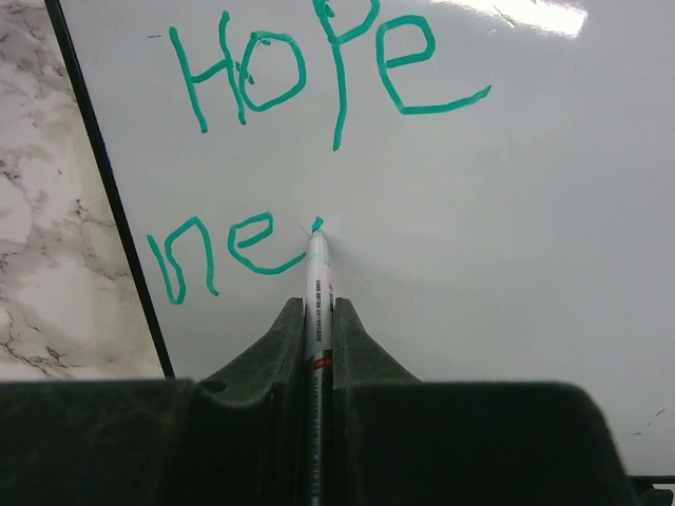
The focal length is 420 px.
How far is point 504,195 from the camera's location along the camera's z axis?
17.7cm

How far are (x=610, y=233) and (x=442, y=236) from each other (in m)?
0.074

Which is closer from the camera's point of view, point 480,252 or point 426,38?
point 426,38

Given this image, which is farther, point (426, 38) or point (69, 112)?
point (69, 112)

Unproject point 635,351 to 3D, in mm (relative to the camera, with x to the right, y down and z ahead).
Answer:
(150, 49, 208)

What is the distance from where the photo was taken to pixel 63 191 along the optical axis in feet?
1.112

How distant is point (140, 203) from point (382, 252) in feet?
0.365

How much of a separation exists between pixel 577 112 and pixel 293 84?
0.373 ft

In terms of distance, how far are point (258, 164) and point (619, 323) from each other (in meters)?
0.187

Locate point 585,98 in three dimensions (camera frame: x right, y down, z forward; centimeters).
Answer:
(9.7, -6.2, 16.2)

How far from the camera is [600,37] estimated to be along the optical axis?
0.155 metres

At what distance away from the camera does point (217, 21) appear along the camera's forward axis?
0.522 feet

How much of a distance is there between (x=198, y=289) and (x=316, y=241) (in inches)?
2.64

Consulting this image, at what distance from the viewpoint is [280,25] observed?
6.23 inches

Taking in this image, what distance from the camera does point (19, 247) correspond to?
0.335 metres

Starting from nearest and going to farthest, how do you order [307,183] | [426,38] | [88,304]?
[426,38] < [307,183] < [88,304]

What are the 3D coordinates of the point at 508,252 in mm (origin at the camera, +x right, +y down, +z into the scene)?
(76, -1, 186)

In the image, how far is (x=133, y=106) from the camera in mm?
171

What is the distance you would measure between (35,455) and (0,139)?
0.437 metres

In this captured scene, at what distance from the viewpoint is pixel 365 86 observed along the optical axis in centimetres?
16.4

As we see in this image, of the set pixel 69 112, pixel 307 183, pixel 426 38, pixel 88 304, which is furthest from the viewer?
pixel 69 112

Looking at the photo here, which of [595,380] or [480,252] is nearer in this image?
[480,252]

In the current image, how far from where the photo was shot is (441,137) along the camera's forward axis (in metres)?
0.169
